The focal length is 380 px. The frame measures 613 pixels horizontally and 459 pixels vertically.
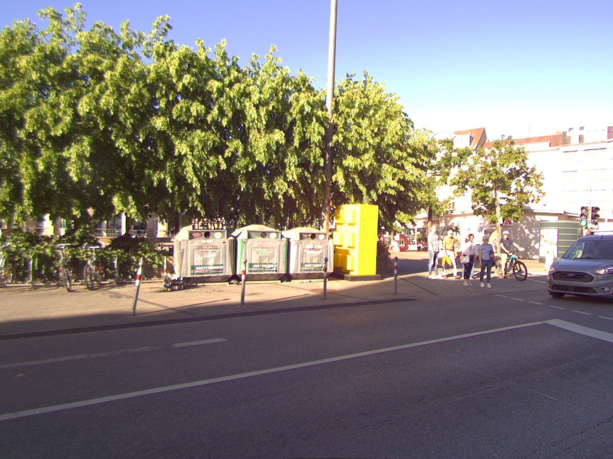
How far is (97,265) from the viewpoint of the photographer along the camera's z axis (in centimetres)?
1032

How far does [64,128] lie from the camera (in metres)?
9.40

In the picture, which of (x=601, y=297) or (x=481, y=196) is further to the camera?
(x=481, y=196)

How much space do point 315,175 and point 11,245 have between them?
28.5 feet

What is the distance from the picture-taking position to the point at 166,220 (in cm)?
1152

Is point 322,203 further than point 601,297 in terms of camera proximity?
Yes

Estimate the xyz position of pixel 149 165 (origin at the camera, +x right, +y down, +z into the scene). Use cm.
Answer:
(-444, -177, 1111)

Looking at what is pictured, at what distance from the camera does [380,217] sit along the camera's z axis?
13.8 meters

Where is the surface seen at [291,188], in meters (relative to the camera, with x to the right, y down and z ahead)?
(-0.46, -1.28, 12.37)

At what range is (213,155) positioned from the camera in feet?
37.6

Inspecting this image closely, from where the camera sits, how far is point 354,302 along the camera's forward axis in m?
8.92

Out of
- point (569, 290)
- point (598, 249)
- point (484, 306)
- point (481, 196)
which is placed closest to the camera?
point (484, 306)

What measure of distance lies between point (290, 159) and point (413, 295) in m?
5.40

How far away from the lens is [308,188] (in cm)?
1294

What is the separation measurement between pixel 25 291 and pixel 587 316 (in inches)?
499

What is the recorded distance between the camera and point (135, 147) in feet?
35.5

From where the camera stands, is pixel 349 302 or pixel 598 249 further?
pixel 598 249

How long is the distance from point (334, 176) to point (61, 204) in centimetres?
772

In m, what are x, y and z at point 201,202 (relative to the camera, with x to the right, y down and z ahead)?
(-3.72, -0.92, 13.79)

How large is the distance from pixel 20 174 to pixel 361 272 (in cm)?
940

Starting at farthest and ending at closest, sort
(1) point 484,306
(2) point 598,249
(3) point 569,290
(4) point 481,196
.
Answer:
(4) point 481,196 → (2) point 598,249 → (3) point 569,290 → (1) point 484,306

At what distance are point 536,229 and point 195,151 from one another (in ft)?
92.4

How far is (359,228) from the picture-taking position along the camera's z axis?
485 inches
